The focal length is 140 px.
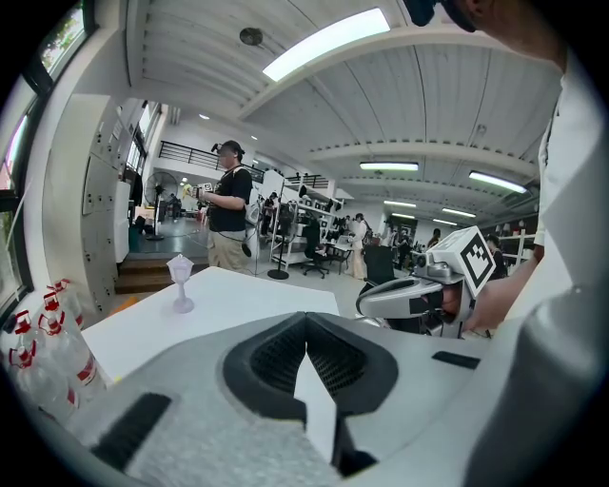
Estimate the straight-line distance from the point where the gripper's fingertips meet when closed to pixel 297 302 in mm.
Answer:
540

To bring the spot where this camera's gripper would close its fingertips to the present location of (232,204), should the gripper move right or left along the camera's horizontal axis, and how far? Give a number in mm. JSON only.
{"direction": "left", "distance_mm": 585}

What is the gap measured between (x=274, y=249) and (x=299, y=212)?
3.492ft

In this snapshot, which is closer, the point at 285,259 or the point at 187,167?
the point at 285,259

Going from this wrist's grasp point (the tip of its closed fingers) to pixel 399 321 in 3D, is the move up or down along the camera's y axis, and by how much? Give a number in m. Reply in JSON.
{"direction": "down", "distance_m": 0.060}

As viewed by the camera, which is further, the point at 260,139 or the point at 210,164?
the point at 210,164

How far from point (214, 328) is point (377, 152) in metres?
3.442

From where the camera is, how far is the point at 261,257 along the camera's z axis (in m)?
3.320

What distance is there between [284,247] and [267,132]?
2.571 meters

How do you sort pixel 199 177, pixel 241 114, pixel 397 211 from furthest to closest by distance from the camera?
pixel 199 177, pixel 397 211, pixel 241 114

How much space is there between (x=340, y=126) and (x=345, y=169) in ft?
6.272

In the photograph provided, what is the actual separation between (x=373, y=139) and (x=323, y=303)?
10.020ft

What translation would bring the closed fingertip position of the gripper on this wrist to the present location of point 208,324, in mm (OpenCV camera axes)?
(-302, 204, 250)

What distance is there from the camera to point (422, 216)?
449.6cm

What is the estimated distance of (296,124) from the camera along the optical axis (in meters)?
2.294

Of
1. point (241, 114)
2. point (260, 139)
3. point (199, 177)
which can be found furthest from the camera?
point (199, 177)

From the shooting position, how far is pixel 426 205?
419.8 cm

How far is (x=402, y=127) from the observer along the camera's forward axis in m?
1.683

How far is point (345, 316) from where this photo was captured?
1.760m

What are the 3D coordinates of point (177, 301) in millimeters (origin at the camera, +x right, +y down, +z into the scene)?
(-432, 203, 375)

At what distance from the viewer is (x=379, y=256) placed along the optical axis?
5.078ft

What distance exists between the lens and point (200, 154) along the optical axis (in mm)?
5263

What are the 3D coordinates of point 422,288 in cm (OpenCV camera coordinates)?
(14.0, 5.6, 13.8)

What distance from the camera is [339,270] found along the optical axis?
3631mm

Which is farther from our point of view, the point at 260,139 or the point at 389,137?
the point at 260,139

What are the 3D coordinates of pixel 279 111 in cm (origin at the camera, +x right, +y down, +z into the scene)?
(-43.0, -225.4, 196.6)

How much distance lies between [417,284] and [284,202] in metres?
3.378
